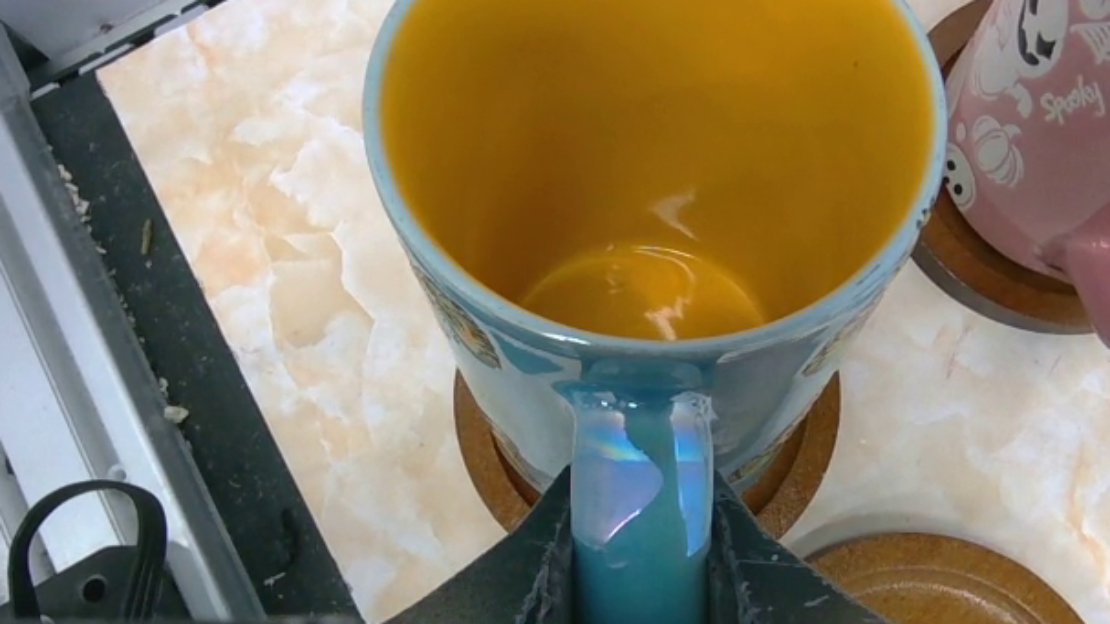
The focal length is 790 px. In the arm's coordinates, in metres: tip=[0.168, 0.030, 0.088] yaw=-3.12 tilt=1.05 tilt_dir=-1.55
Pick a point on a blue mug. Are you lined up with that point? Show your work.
Blue mug: at (659, 110)
Spot straight below the gripper: (641, 489)
Offset right in the image ≈ 0.004 m
Offset up in the image ≈ 0.076 m
Image right, in the arm's axes = (cos(yaw), sin(yaw)) = (cos(-3.12), sin(-3.12)) = (-1.000, -0.022)
Image up, in the arm's axes = (-sin(yaw), cos(yaw)) = (0.022, -1.000)
Move = offset right × image right + offset up × image up = 0.004 × (-1.000, -0.022) + 0.076 × (0.022, -1.000) = (-0.002, -0.076) m
Goal = tip + move = (0.168, 0.030) + (-0.002, -0.076) = (0.166, -0.046) m
Length of the move = √((-0.002)² + (-0.076)²) = 0.076 m
Lined up (within 0.02 m)? 0.076 ≥ 0.02, so no
